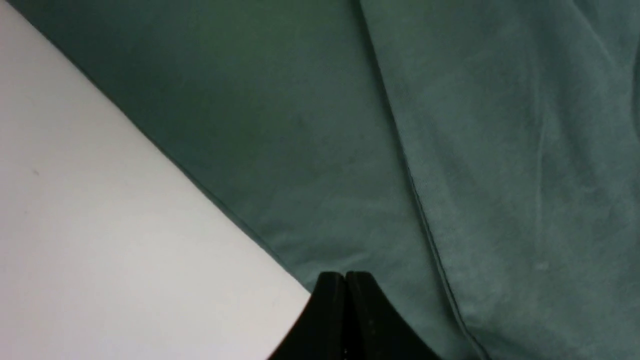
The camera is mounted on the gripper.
sensor-to-pixel [443, 63] distance - 7.3 inches
pixel [564, 309] depth value - 6.9 inches
range pixel [443, 63] to pixel [301, 80] - 2.4 inches
